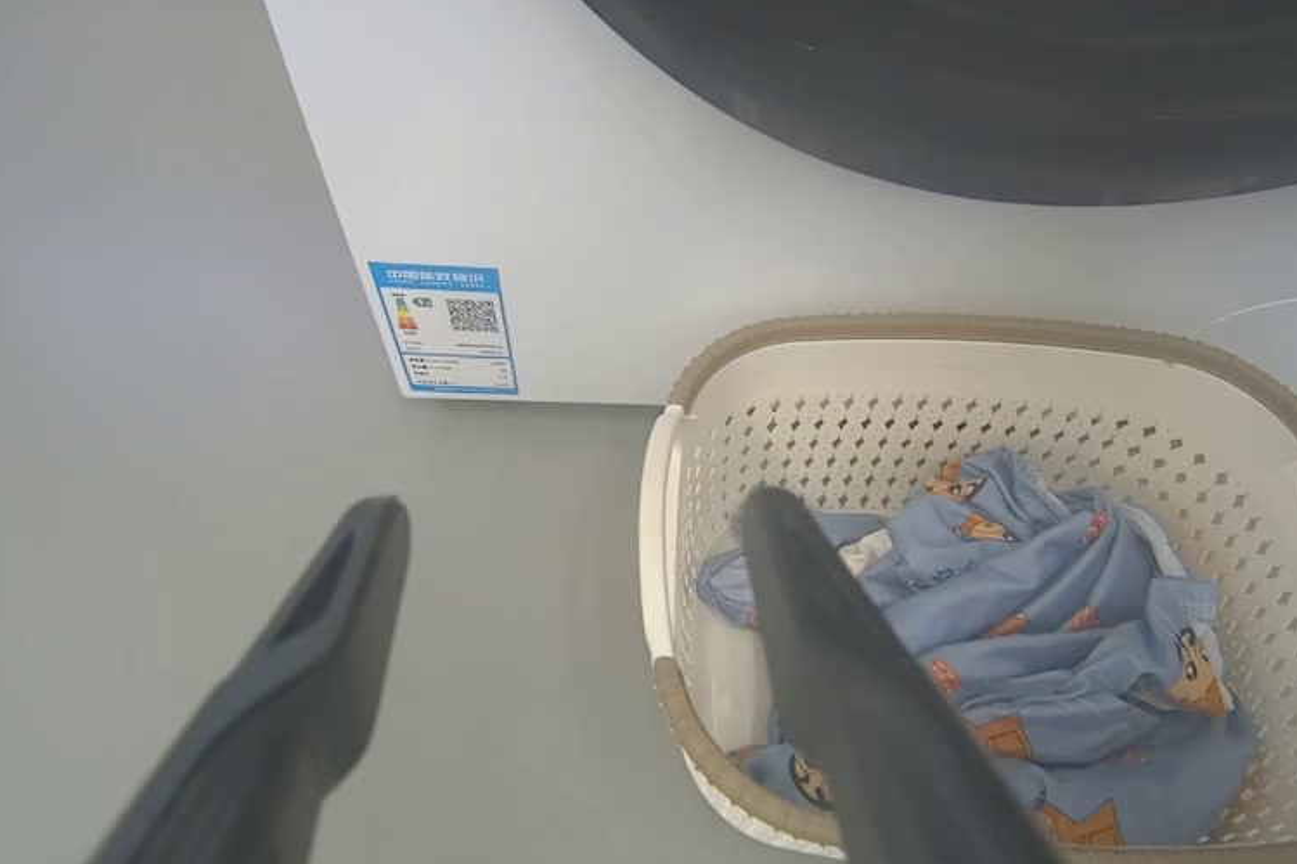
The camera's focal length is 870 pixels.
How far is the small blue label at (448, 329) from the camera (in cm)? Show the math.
Physical span ≈ 7.0 cm
Edges: (385, 329), (509, 329)
Span in pixels = 509 - 385 = 124 px
Distance = focal length × physical span / span in pixels = 870 × 7.0 / 124 = 49.1 cm
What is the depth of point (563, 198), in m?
0.39
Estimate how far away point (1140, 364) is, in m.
0.40
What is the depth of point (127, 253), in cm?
62.3
